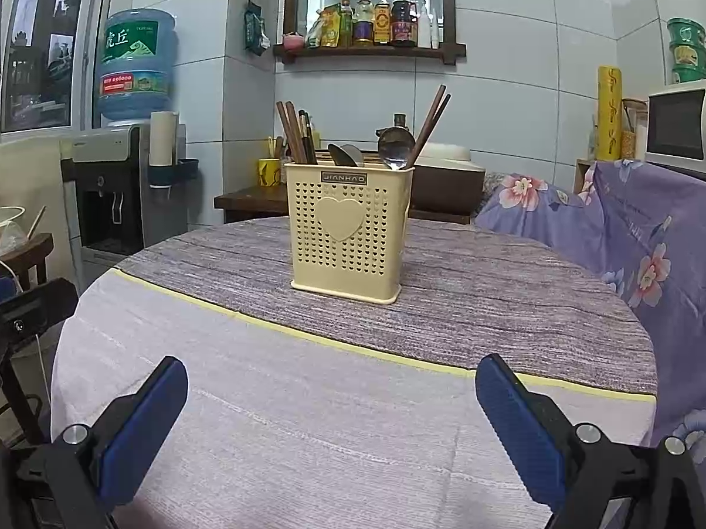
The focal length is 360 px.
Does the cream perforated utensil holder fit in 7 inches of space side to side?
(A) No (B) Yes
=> B
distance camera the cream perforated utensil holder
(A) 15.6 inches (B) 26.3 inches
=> A
